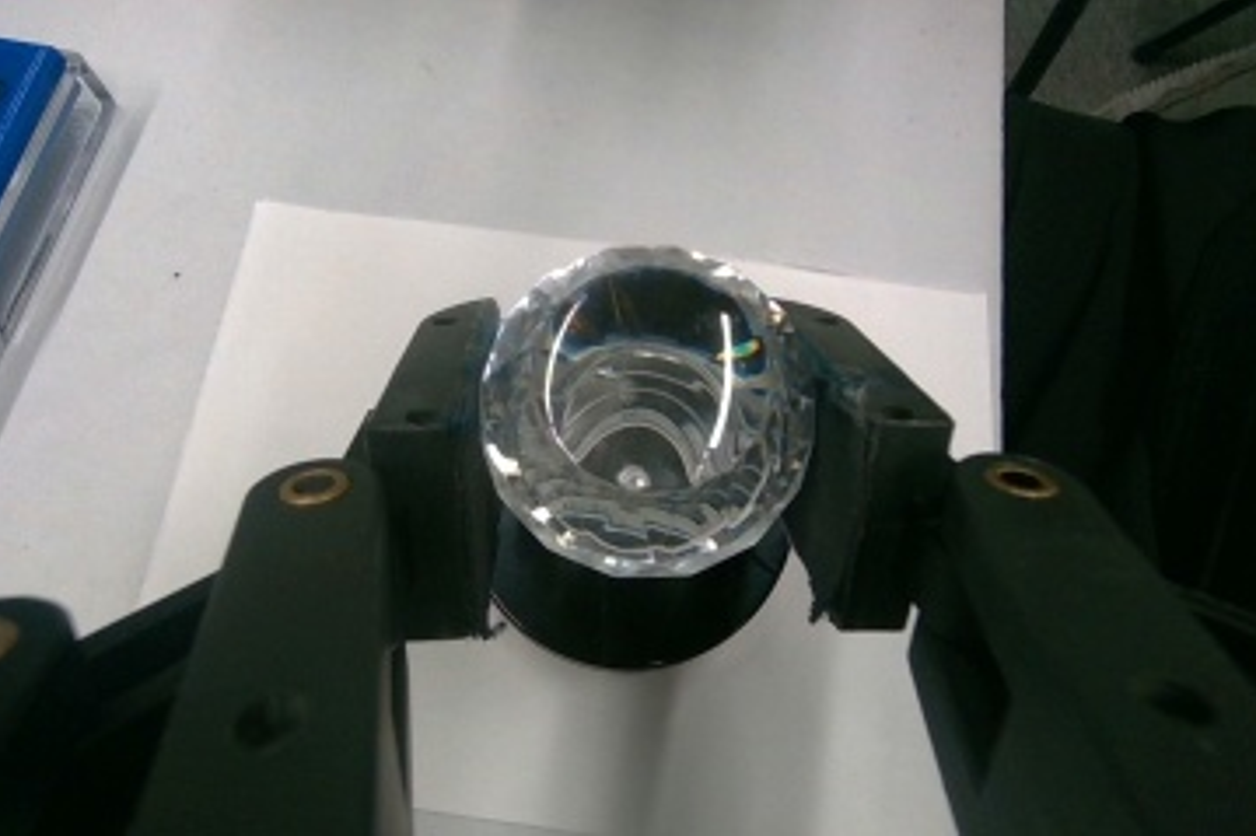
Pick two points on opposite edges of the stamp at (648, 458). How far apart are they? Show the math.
True size ≈ 3.6 cm
Edges: (488, 458), (806, 458)
Size in pixels = 806 - 488 = 318 px
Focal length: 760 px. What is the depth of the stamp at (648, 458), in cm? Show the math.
Distance = focal length · true size / size in pixels = 760 · 3.6 / 318 = 8.6 cm
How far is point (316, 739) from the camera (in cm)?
5.0
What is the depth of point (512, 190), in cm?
15.6
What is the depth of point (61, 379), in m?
0.141
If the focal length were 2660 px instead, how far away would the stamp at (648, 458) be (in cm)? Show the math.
Distance = focal length · true size / size in pixels = 2660 · 3.6 / 318 = 30.1 cm
